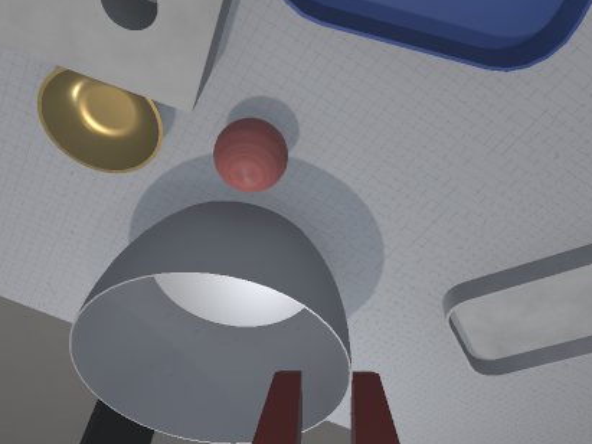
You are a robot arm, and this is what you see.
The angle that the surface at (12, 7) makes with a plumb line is 90°.
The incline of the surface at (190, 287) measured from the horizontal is 0°.
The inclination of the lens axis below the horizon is 51°.
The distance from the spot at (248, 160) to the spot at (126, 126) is 116 mm.
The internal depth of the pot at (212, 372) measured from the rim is 117 mm.
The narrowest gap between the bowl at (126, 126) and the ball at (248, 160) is 39 mm.
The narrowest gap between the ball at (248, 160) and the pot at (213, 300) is 24 mm.
